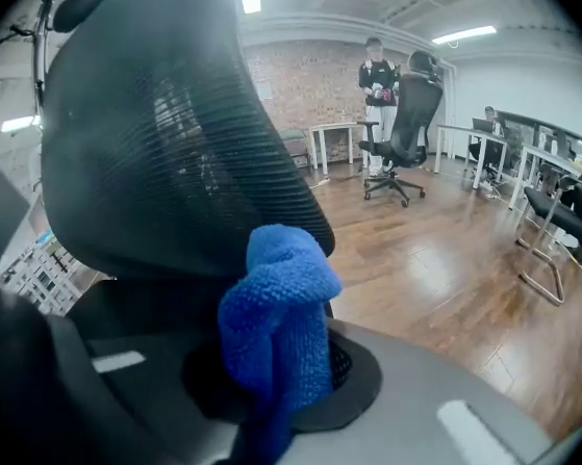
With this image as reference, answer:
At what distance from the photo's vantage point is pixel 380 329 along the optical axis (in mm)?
582

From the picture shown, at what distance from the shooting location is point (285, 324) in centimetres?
5.9

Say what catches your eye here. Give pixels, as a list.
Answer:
- bunched blue cloth [279, 320]

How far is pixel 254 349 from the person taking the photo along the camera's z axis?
0.06 metres

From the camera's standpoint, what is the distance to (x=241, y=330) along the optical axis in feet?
0.18

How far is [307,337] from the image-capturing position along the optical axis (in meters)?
0.06
